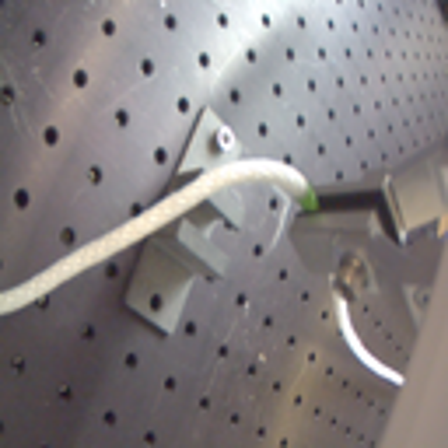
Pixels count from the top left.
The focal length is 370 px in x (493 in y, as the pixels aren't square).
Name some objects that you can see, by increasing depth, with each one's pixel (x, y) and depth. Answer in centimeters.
1. gray plastic bracket: [180, 253], 17.1 cm
2. metal screw: [225, 138], 19.8 cm

